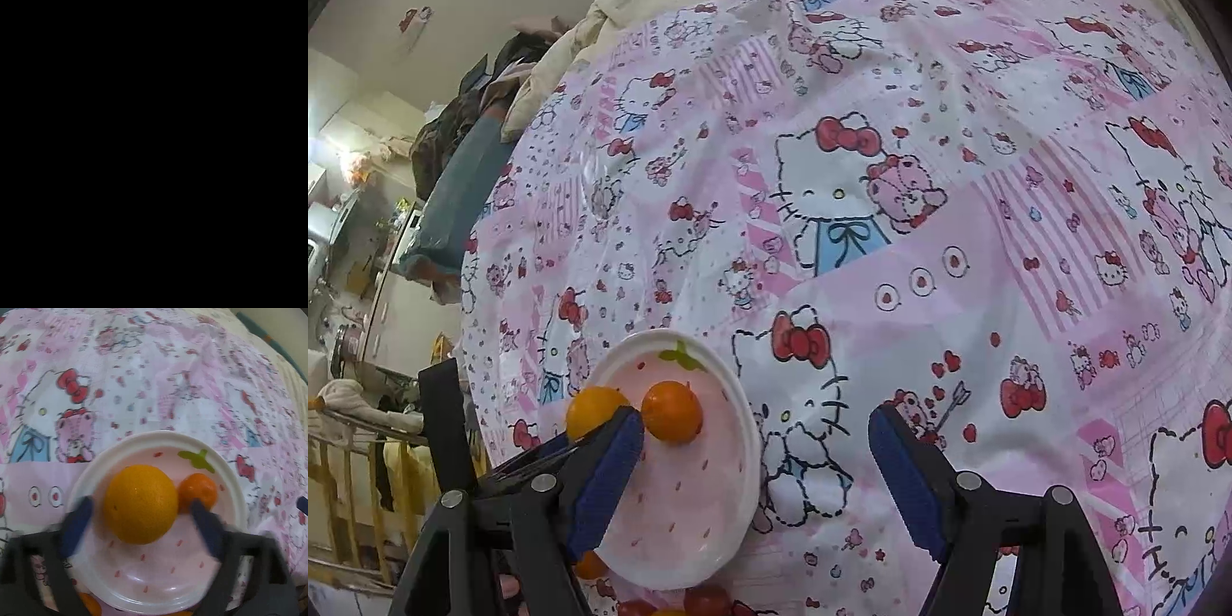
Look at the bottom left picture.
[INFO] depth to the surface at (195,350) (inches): 8.9
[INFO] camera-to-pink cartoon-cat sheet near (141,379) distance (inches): 6.4
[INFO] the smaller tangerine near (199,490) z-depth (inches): 5.2
